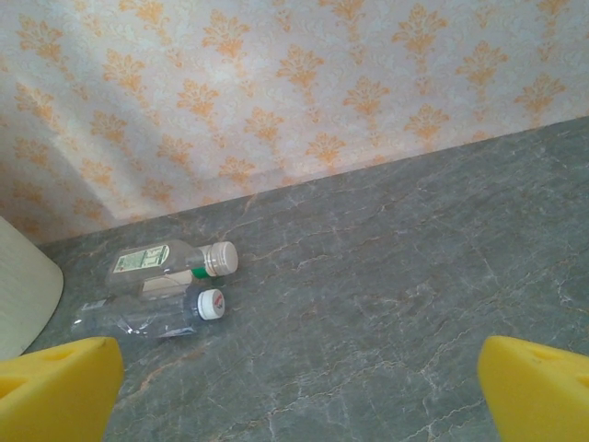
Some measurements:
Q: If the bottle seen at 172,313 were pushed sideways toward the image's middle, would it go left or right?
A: right
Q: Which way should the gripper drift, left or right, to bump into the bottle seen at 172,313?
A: left
